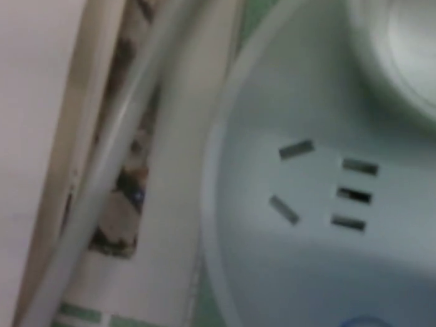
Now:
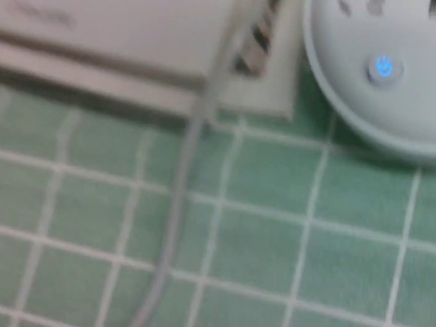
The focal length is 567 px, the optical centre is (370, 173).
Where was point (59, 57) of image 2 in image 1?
out of view
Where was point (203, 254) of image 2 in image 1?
out of view
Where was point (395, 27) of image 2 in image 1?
[389, 263]
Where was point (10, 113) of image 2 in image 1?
out of view
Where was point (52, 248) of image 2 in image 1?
out of view
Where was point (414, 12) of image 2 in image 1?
[429, 237]
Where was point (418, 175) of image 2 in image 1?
out of view
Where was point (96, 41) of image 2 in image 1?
out of view
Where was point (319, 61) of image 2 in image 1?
[234, 306]
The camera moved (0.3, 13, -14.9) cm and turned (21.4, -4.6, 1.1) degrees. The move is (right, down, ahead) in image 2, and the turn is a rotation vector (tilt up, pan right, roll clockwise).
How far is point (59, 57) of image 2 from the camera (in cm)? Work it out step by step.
Same point in image 1: out of view, so can't triangulate
Depth by eye: about 28.5 cm
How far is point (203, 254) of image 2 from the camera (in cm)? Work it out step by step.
Same point in image 1: out of view, so can't triangulate
Depth by eye: about 28.7 cm
